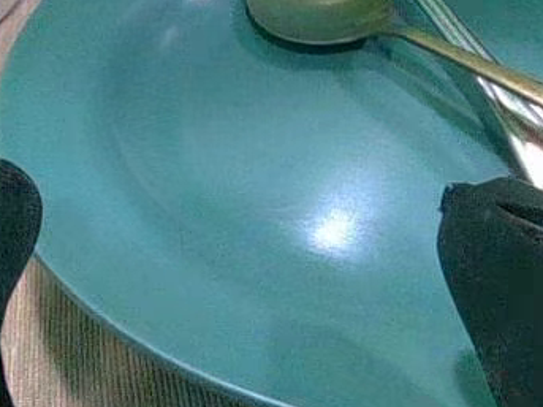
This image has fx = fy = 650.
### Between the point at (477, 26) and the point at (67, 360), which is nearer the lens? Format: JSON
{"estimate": "point at (67, 360)"}

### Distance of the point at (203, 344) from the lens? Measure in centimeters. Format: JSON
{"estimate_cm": 11.8}

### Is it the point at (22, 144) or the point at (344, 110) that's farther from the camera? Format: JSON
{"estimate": "point at (344, 110)"}

